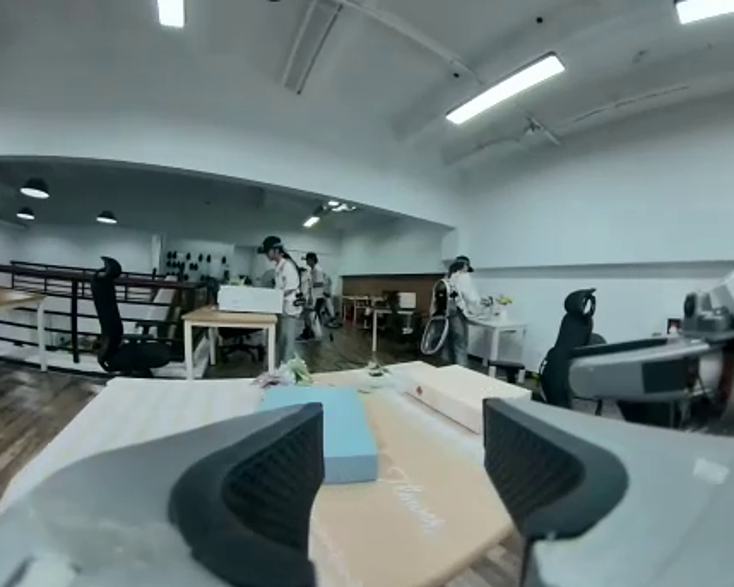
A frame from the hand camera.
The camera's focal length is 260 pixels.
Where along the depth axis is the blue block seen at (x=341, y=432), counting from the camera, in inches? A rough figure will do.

about 19 inches

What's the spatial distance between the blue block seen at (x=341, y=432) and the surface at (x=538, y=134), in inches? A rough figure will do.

about 138 inches

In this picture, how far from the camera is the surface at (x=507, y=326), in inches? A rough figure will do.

about 102 inches

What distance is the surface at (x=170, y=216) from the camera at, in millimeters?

about 4957 millimeters

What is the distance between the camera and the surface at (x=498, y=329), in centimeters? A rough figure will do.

about 257 centimeters

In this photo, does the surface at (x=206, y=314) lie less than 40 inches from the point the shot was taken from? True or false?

false

